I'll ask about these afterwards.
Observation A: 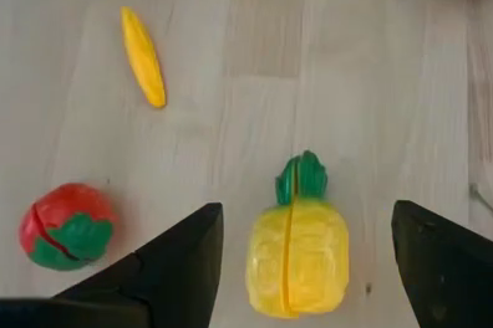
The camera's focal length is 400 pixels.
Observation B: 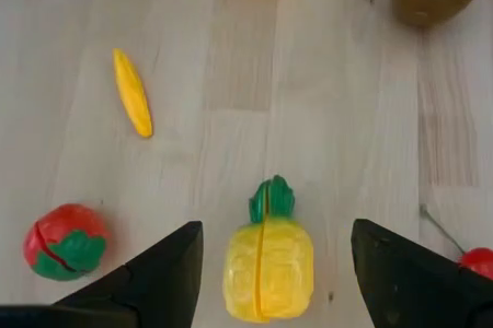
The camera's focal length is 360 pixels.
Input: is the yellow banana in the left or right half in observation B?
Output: left
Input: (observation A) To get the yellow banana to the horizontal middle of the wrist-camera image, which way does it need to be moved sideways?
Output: right
